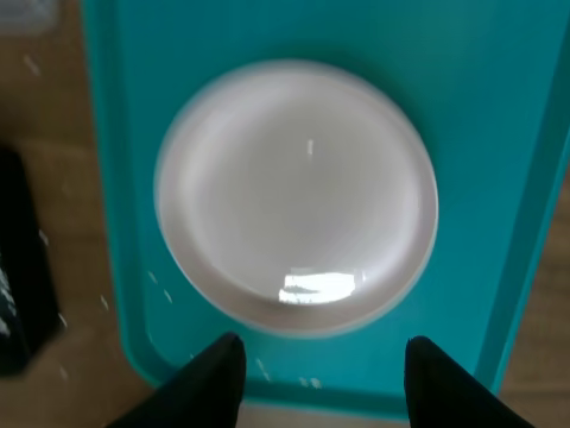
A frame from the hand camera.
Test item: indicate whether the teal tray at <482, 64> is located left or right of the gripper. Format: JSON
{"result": "right"}

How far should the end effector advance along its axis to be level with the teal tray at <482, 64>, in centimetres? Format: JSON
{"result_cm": 17.8}

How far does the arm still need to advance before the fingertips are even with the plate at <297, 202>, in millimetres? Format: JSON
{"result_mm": 169}

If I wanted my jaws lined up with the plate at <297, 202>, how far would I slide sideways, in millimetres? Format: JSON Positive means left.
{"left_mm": 20}

